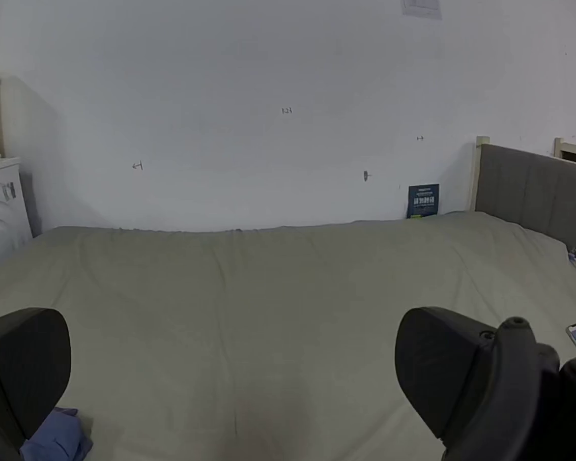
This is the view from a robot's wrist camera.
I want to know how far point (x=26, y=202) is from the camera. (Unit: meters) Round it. 1.09
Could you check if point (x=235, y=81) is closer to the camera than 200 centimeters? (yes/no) yes
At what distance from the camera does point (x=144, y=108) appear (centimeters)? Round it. 101
